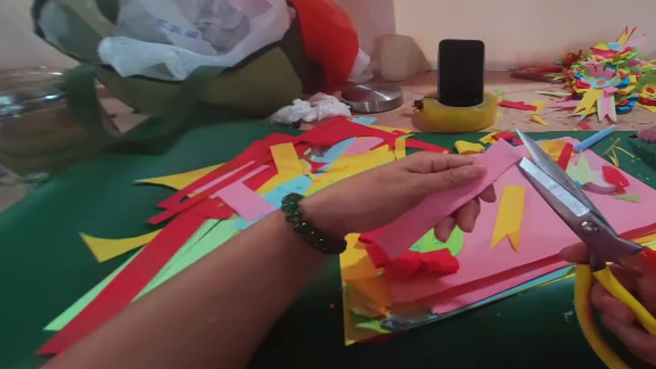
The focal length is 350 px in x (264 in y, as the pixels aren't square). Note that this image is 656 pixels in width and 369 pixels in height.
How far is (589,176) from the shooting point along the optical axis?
0.354 meters

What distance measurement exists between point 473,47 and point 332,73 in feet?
1.003

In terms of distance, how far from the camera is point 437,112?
1.708 feet

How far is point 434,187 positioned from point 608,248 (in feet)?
0.407

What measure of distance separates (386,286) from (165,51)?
16.62 inches

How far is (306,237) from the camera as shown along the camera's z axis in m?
0.269

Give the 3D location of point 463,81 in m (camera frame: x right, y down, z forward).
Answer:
(0.190, -0.201, 0.501)

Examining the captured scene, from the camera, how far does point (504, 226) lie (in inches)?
13.22

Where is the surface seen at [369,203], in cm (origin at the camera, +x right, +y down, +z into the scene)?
(2.6, 1.8, 25.3)

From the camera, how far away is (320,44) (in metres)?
0.618

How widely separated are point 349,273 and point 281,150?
0.253 metres

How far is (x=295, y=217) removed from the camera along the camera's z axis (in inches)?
10.48

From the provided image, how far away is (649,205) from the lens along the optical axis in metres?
0.306

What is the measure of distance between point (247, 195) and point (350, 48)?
1.230 ft

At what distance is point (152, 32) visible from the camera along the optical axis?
54.1cm

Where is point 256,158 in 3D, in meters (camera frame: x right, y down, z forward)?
(-0.085, -0.047, 0.519)

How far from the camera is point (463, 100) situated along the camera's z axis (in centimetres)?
51.1
